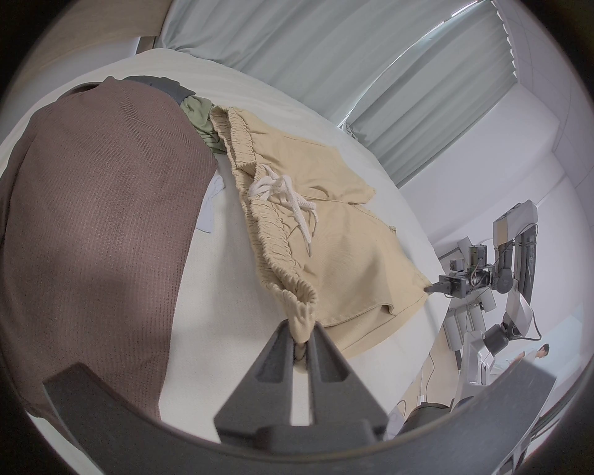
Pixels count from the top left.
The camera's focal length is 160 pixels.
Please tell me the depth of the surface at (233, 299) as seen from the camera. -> 13.1 cm
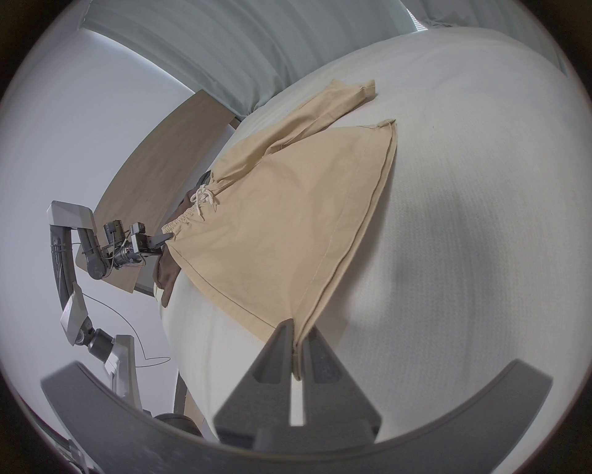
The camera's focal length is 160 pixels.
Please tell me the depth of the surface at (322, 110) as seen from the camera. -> 21.0 cm
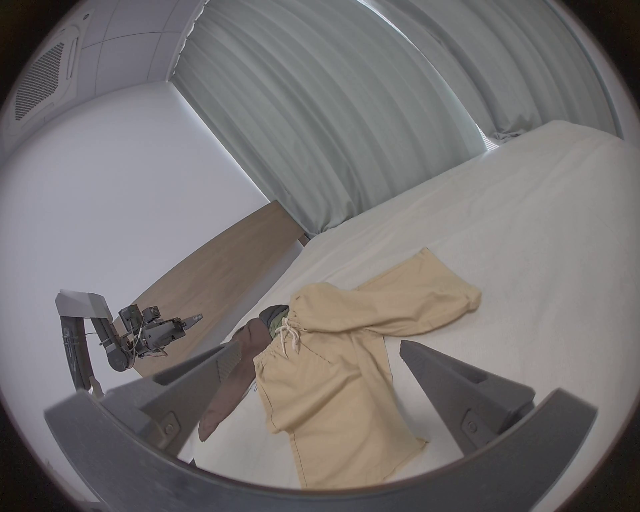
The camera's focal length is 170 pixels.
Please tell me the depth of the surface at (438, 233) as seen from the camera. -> 42.2 cm
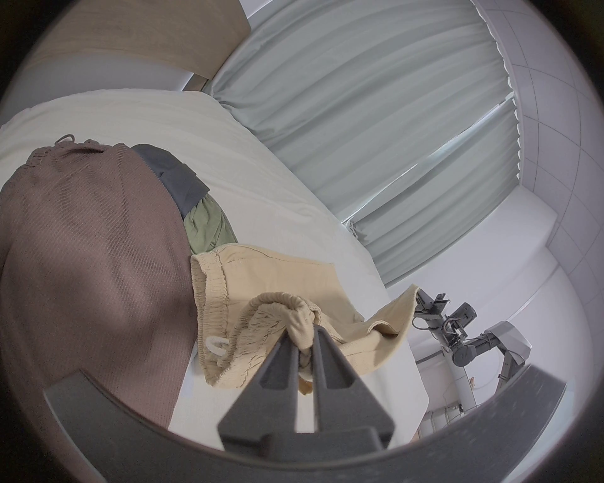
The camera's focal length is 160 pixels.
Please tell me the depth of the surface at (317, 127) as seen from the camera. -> 92.0 cm
